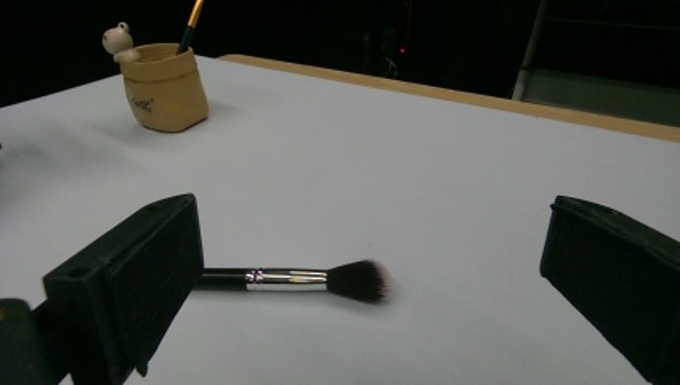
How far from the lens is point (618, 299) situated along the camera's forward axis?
0.232ft

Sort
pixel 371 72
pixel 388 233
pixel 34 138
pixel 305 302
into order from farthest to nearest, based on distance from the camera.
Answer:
pixel 371 72
pixel 34 138
pixel 388 233
pixel 305 302

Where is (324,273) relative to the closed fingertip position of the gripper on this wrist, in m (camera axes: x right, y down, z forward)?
(-0.017, 0.038, 0.078)

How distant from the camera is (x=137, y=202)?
0.28 meters

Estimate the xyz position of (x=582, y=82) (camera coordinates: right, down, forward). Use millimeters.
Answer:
(963, -433, 1366)

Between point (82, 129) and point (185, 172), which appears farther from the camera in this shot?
point (82, 129)

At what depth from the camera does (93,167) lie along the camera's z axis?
323 mm

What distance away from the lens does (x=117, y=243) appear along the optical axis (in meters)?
0.06

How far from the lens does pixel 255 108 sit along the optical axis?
42.2 centimetres

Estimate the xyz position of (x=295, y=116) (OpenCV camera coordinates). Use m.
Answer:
(-0.049, -0.087, 0.400)

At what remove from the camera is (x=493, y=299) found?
188 mm

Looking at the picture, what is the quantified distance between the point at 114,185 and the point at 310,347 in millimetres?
233

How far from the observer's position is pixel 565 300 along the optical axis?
0.18m

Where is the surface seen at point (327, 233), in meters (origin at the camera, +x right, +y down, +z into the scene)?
(-0.008, 0.028, 0.237)

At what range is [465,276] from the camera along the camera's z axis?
0.20 metres

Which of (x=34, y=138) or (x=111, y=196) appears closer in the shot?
(x=111, y=196)

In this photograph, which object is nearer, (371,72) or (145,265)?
(145,265)

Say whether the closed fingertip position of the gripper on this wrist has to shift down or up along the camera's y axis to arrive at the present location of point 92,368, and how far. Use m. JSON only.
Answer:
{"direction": "down", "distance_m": 0.023}

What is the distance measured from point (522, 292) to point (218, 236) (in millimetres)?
190

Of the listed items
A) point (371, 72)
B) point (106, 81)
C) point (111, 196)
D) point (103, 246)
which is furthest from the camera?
point (371, 72)

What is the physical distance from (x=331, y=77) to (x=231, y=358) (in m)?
0.48

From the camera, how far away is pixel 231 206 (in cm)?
26.6

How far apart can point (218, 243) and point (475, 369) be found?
0.17 meters

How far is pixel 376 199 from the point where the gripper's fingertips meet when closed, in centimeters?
15.3

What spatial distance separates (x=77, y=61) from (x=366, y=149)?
0.85 m

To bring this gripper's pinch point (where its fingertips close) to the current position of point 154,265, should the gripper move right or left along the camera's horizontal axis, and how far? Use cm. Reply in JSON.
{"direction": "left", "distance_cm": 4.5}

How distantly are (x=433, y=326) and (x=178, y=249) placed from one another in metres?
0.14
